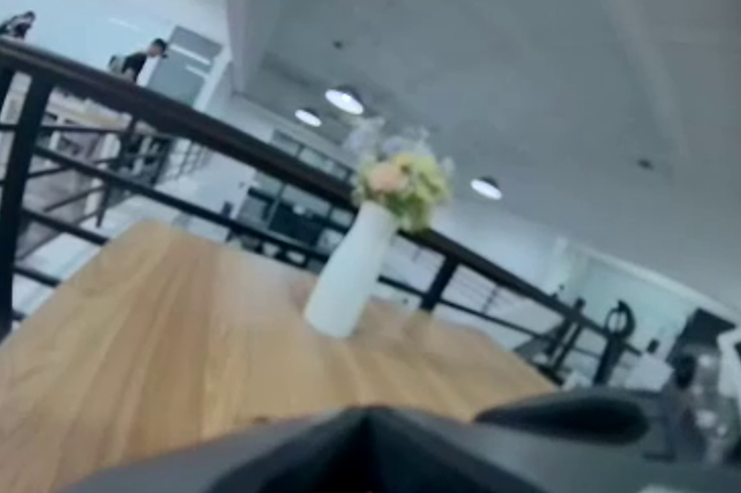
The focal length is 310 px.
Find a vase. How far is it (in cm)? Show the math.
Pixel: (340, 296)
Edges: (331, 260), (375, 280)
Size in pixels = √((375 − 331)² + (280 − 260)²) = 48 px
Real size ≈ 8.3 cm
Depth = focal length × real size / size in pixels = 310 × 8.3 / 48 = 53.6 cm
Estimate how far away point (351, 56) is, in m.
4.184
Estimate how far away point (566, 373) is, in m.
1.626
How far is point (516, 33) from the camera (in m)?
2.677
